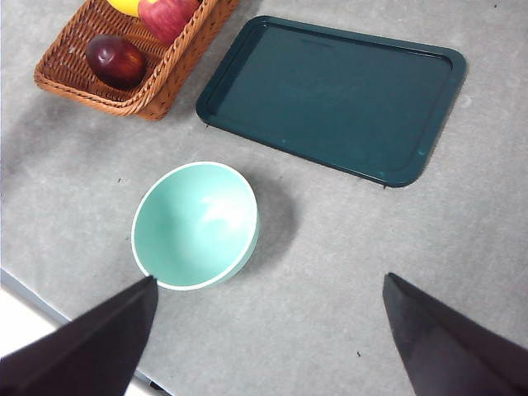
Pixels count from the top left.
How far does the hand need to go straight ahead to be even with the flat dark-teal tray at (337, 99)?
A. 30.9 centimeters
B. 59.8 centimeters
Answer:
A
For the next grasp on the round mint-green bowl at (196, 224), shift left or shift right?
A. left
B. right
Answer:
A
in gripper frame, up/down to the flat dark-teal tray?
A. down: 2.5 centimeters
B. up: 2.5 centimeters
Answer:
B
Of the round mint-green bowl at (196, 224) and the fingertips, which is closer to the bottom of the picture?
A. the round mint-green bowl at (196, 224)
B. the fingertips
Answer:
B
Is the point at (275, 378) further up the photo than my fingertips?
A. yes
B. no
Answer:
B
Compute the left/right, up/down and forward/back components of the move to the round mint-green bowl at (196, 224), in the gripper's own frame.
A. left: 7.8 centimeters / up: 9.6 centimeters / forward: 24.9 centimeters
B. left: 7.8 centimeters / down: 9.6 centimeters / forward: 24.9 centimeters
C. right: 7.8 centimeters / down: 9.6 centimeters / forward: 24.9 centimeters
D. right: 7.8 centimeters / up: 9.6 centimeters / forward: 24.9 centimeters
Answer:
B
